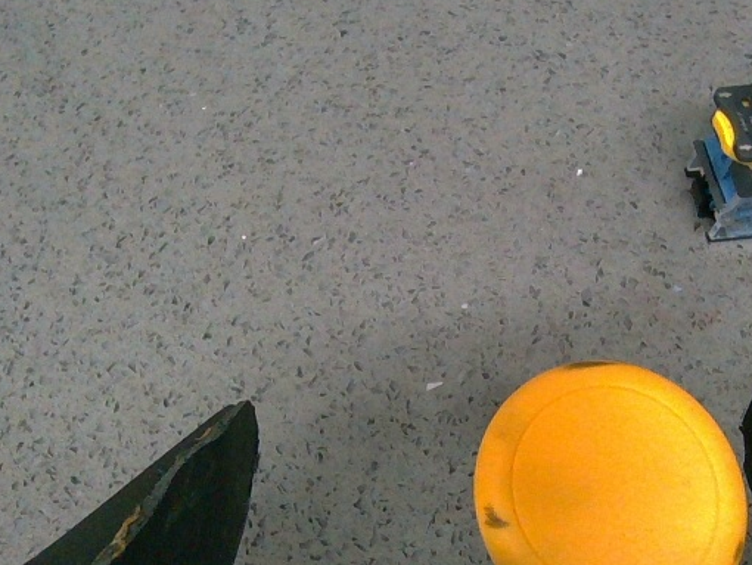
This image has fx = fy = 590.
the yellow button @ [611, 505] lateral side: Right
